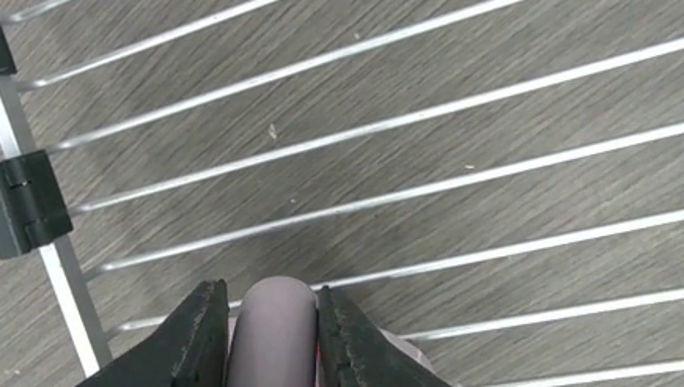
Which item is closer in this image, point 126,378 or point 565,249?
point 126,378

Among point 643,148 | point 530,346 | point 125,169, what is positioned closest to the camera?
point 643,148

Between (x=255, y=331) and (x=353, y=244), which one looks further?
(x=353, y=244)

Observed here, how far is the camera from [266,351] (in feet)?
0.34

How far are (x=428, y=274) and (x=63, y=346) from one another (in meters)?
0.18

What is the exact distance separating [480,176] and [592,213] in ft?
0.13

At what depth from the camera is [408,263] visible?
26.8cm

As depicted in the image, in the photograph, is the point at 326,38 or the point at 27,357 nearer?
the point at 326,38

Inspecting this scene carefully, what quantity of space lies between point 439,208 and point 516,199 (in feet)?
0.09

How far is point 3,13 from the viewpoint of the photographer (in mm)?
280

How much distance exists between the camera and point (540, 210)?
0.25m

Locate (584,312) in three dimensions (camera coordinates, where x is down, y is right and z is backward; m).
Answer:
(0.044, 0.088, -0.257)

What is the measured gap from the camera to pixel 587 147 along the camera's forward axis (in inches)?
9.60

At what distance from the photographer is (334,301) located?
0.421 feet

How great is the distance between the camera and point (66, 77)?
279 millimetres

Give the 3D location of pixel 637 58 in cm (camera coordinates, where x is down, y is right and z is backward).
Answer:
(-4.4, 9.7, -23.4)

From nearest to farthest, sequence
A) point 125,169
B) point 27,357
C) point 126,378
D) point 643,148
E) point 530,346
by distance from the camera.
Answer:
point 126,378 < point 643,148 < point 530,346 < point 125,169 < point 27,357

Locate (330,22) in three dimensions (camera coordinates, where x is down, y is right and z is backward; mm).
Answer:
(-63, -5, -254)

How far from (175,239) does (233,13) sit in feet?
0.32

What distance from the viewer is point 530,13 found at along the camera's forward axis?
23.8 cm

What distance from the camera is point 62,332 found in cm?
31.3

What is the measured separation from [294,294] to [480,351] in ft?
0.56

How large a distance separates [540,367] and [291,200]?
11.5 centimetres
